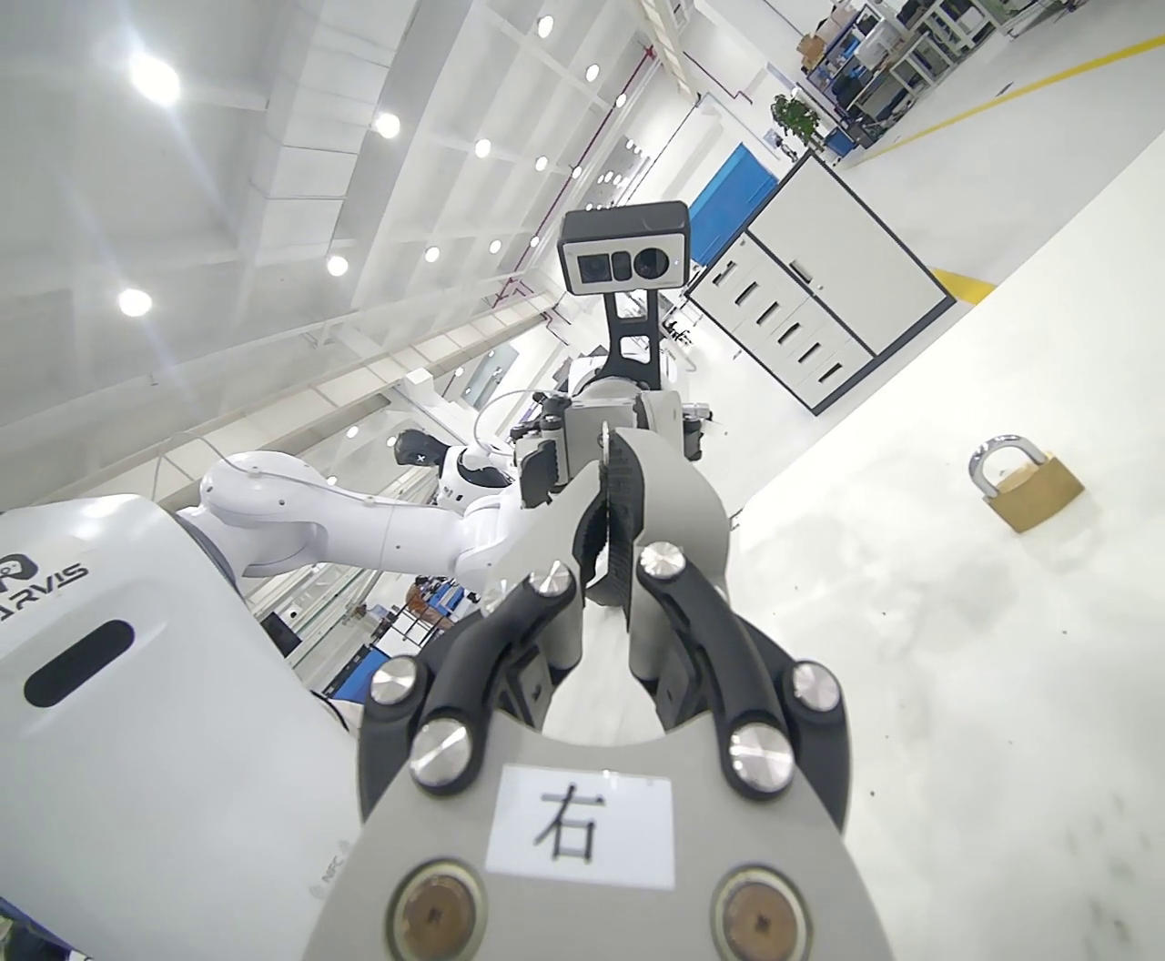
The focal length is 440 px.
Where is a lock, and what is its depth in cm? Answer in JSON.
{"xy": [1024, 487], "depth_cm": 25.0}
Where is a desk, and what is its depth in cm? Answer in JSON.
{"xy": [911, 637], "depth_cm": 28.0}
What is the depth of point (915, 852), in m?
0.197
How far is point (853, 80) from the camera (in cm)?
460.3
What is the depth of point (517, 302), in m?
6.264
